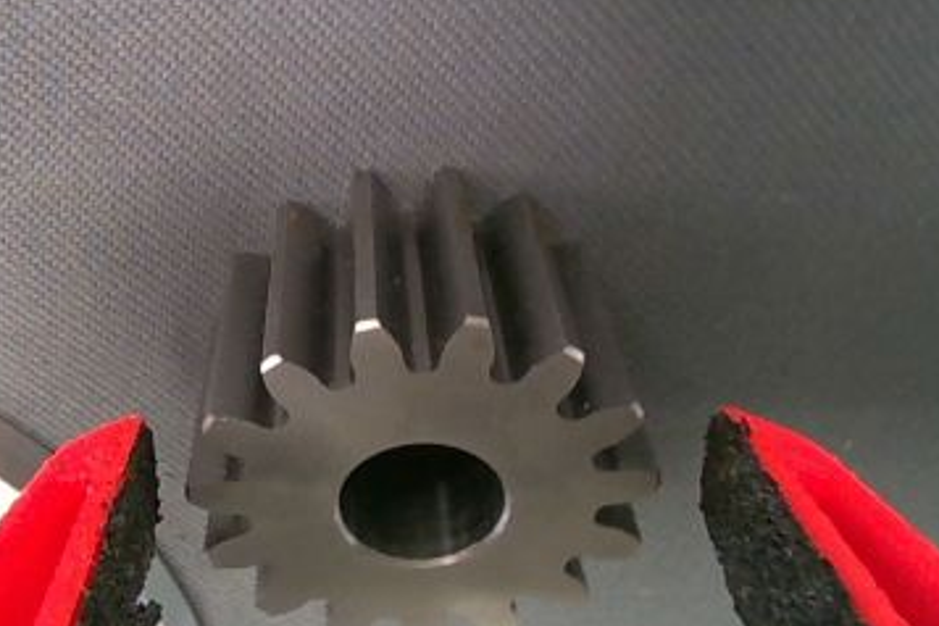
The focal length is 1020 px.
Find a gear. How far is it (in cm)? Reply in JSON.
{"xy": [501, 422], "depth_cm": 8.4}
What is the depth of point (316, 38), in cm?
9.6
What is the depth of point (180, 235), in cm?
10.7
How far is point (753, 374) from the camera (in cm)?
11.7
